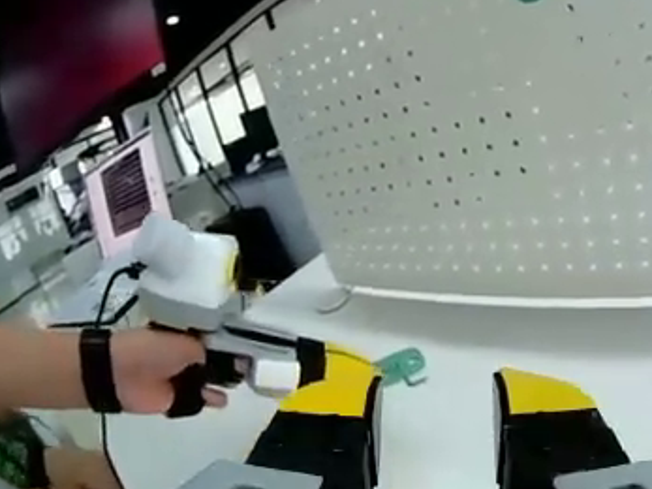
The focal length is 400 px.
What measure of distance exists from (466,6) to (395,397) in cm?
35.7

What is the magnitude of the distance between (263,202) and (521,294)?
2.409 metres

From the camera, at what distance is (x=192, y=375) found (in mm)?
276

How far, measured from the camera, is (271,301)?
66.6 cm

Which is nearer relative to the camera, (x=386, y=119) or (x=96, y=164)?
(x=386, y=119)

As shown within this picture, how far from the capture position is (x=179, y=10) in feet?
12.892

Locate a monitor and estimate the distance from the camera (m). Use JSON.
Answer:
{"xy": [126, 194], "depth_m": 0.824}

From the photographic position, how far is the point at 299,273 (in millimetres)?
736

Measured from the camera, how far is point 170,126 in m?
6.061

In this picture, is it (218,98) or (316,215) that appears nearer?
(316,215)

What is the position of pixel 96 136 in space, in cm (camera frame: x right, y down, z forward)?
(-351.2, -138.1, 505.4)

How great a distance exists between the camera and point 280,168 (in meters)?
2.466

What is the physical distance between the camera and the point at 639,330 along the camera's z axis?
0.267m

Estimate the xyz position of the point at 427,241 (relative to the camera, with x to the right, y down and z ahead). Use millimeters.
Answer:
(113, -3, 436)

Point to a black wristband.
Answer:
[100,369]

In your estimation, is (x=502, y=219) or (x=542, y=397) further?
(x=502, y=219)

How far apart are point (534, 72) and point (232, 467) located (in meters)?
0.321

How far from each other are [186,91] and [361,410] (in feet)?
21.685

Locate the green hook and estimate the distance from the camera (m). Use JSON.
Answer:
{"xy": [397, 367], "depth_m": 0.299}

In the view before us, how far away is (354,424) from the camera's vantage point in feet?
0.270
